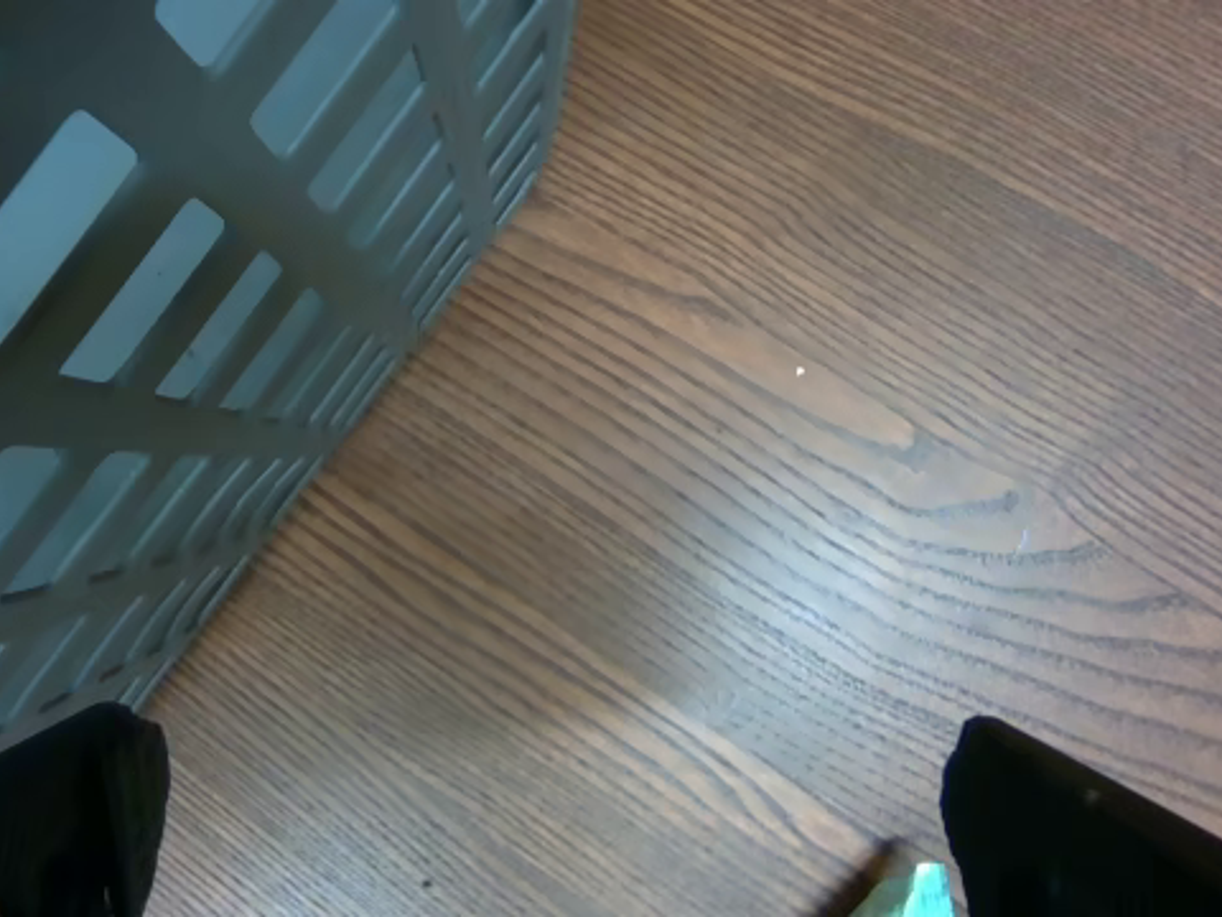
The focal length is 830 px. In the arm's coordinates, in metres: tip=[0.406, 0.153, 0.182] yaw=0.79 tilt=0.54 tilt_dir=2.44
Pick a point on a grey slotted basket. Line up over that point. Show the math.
Grey slotted basket: at (113, 255)
Where the gripper would land: (568, 606)
Offset right in the image ≈ -0.053 m
Offset up in the image ≈ 0.059 m
Image right, in the arm's axes = (cos(yaw), sin(yaw)) = (cos(0.79), sin(0.79)) = (0.704, 0.710)
Image up, in the arm's axes = (-sin(yaw), cos(yaw)) = (-0.710, 0.704)
Move = offset right × image right + offset up × image up = -0.053 × (0.704, 0.710) + 0.059 × (-0.710, 0.704) = (-0.079, 0.004) m
Goal = tip + move = (0.406, 0.153) + (-0.079, 0.004) = (0.327, 0.157) m
Distance to move = √((-0.079)² + 0.004²) = 0.079 m
Lined up already (within 0.02 m)? 0.079 ≥ 0.02, so no
